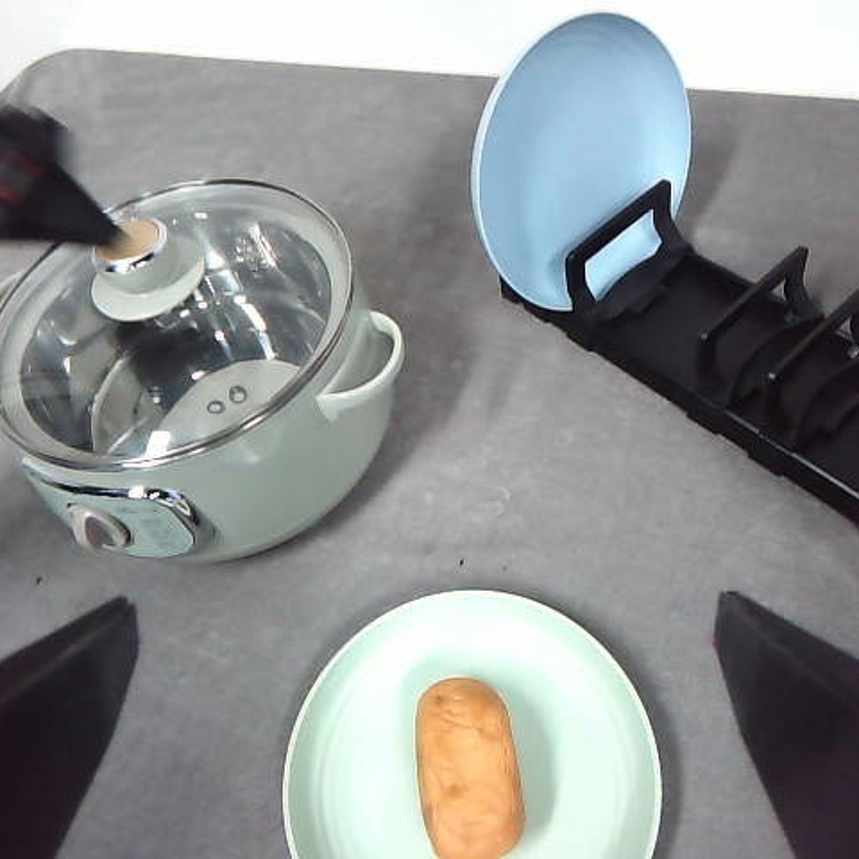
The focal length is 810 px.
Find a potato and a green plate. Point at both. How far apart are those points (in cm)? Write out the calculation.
Potato: pixel (466, 743), depth ≈ 40.8 cm
Green plate: pixel (580, 725), depth ≈ 44.7 cm
Offset across the image ≈ 6.5 cm
Depth offset = 44.7 − 40.8 = 3.9 cm
Straight-line distance = √(offset across the image² + depth offset²) = √(6.5² + 3.9²) = 7.6 cm
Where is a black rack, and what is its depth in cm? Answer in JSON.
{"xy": [799, 383], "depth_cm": 53.2}
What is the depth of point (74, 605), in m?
0.555
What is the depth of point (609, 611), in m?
0.491
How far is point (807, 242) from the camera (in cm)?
63.1
